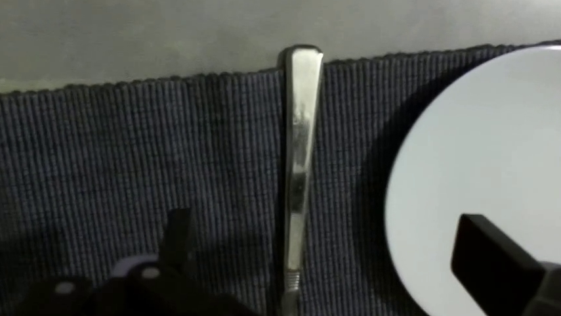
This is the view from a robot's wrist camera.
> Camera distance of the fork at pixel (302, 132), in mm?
213 millimeters
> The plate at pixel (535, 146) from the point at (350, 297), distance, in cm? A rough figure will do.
11 centimeters
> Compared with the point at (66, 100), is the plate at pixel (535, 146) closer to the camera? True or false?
false
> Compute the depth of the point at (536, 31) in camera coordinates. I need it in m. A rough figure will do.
0.23 meters
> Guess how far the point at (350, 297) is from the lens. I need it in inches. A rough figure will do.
9 inches
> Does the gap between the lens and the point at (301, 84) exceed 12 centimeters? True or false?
true
